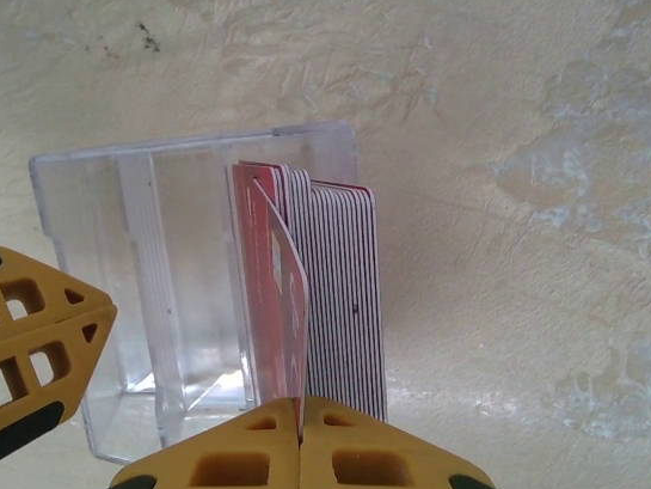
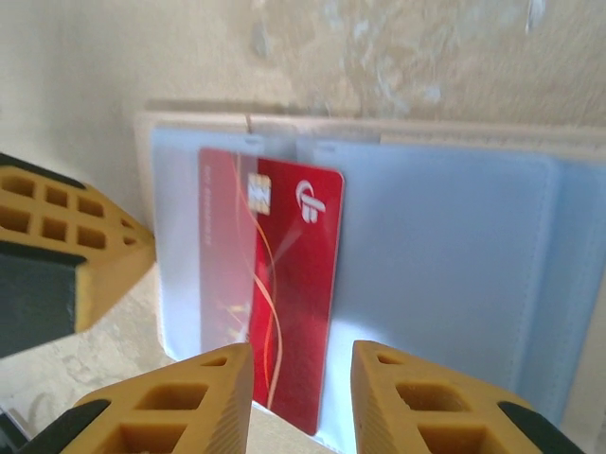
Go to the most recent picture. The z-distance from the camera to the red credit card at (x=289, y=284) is 11.0 cm.
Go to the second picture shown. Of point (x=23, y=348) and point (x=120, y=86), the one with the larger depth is point (x=120, y=86).
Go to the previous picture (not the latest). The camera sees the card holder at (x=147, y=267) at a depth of 18.6 cm.
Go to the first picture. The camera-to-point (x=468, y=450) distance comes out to 18.2 cm.
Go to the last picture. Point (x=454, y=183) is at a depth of 8.4 cm.
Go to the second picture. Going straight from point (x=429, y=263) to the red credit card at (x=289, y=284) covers 4.1 cm.
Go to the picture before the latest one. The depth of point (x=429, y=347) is 17.6 cm.
